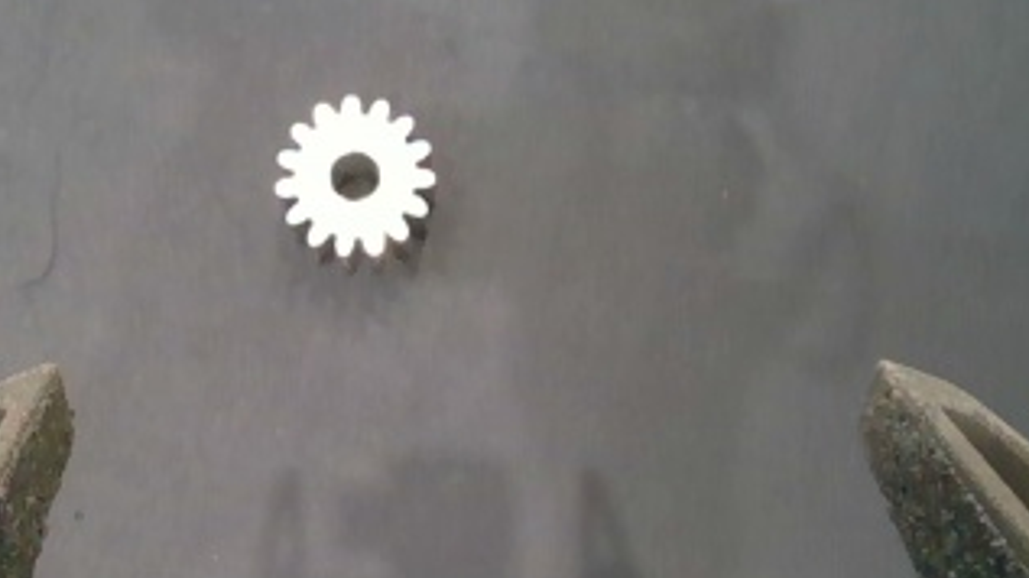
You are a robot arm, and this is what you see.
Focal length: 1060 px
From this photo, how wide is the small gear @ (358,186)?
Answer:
~4.5 centimetres
